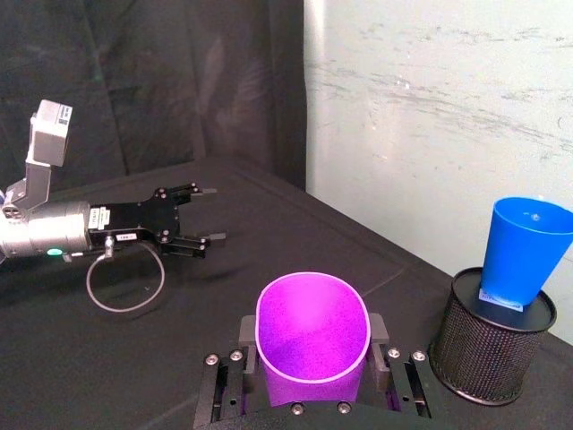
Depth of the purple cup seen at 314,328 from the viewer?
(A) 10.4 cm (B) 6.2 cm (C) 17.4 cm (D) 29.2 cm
(C)
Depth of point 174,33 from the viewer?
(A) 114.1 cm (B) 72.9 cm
(B)
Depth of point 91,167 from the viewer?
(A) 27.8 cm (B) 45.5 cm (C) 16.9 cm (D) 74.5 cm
(D)
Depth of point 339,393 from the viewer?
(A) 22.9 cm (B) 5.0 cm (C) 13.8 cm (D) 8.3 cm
(C)
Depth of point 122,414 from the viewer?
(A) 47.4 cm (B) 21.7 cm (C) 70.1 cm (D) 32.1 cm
(D)
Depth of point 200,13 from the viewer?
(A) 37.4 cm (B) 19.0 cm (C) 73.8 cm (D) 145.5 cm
(C)
